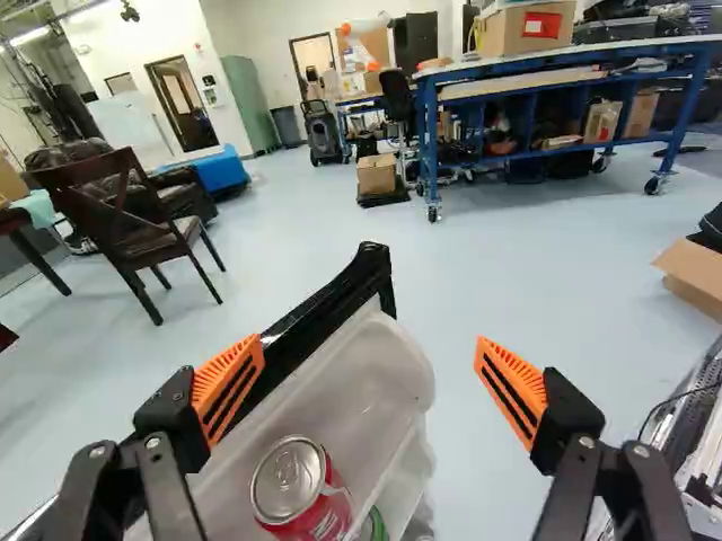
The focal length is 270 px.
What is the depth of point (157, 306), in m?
1.771
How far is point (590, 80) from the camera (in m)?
1.684
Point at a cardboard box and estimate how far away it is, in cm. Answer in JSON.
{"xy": [508, 37], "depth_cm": 149.9}
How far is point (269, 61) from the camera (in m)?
5.841
